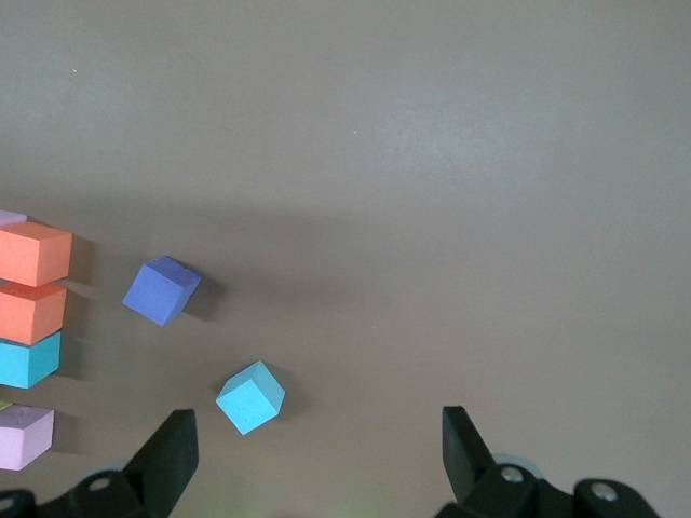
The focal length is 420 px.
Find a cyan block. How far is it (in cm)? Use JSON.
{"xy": [251, 398], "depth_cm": 53.9}
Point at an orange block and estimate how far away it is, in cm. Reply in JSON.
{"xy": [35, 250], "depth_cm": 50.1}
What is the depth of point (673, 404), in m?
0.576
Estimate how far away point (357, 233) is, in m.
0.545
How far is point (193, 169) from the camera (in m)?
0.537
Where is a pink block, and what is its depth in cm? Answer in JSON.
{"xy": [25, 425], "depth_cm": 56.9}
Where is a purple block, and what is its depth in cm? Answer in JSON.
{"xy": [8, 218], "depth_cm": 52.9}
